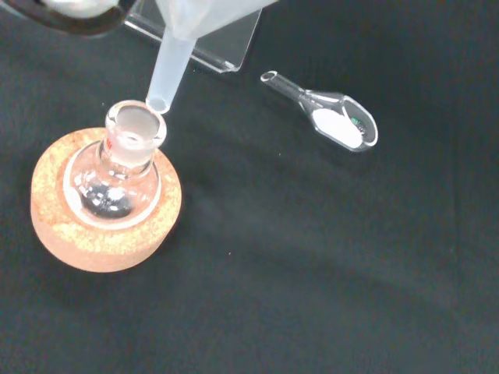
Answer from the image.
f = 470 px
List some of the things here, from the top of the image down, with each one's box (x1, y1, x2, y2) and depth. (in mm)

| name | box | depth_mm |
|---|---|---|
| clear plastic tray | [126, 0, 261, 73] | 381 |
| glass weighing funnel | [260, 71, 378, 152] | 385 |
| clear glass flask | [63, 101, 167, 230] | 237 |
| cork ring stand | [30, 128, 182, 272] | 240 |

